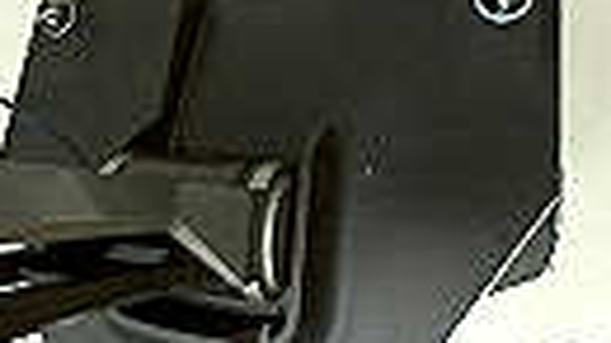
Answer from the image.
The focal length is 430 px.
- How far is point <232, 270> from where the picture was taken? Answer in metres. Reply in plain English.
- Seen from the camera, point <232, 270> lies at a depth of 0.316 m.
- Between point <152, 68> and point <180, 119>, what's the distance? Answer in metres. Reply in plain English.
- As the crow flies, point <152, 68> to point <180, 119> is 0.067 m.
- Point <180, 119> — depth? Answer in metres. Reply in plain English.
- Relative to the camera, point <180, 119> sits at a depth of 0.514 m.
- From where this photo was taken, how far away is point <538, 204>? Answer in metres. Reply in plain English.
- The depth of point <538, 204> is 0.362 m.
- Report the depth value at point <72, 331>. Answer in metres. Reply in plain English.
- In this image, the depth of point <72, 331> is roughly 0.482 m.
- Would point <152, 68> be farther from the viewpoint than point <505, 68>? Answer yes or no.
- Yes.
